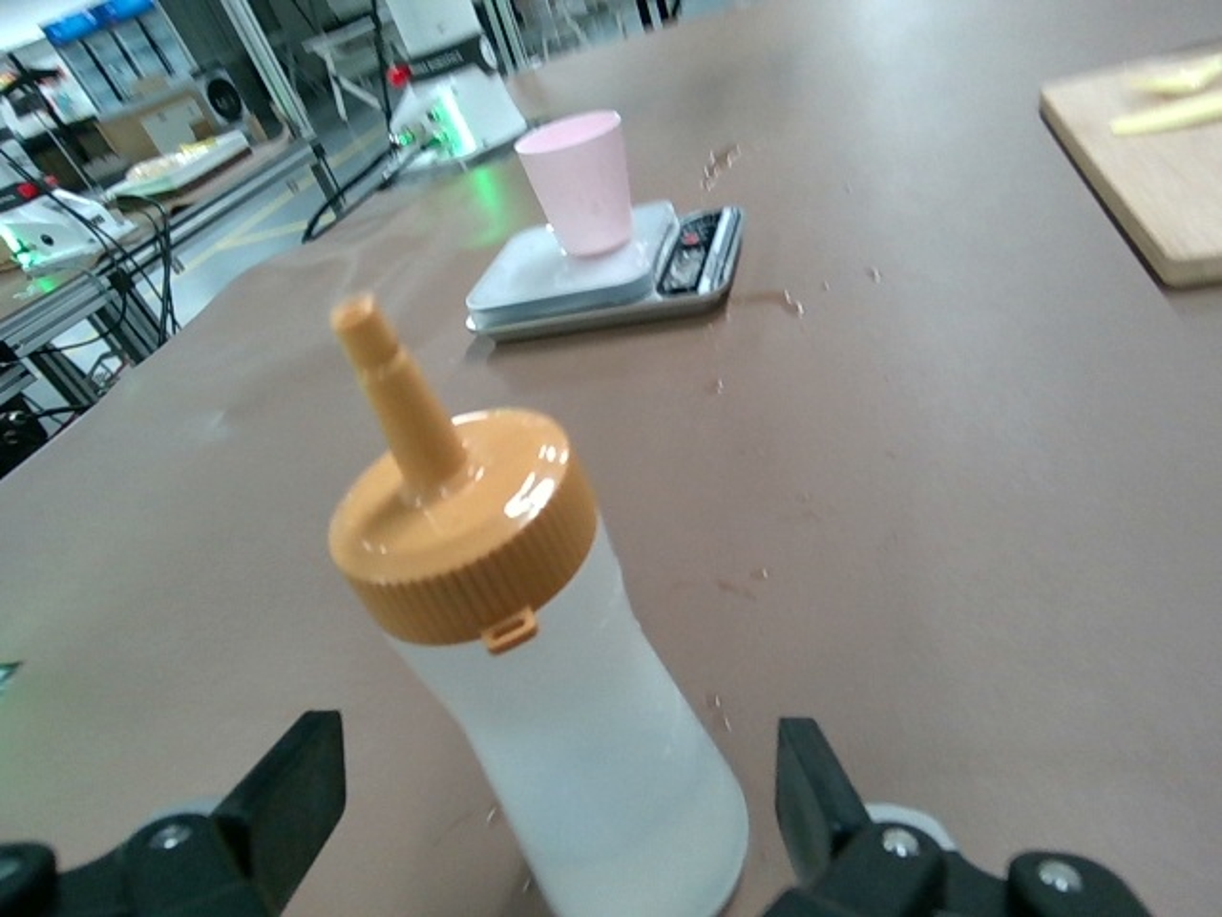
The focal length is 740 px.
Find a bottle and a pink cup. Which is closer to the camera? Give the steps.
Bottle: pixel (468, 539), depth ~ 12.8 cm
Pink cup: pixel (575, 161), depth ~ 49.5 cm
Compare the depths: 12.8 < 49.5
Closer: bottle
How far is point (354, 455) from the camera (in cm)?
49.6
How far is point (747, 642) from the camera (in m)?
0.29
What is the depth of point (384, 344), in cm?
13.0
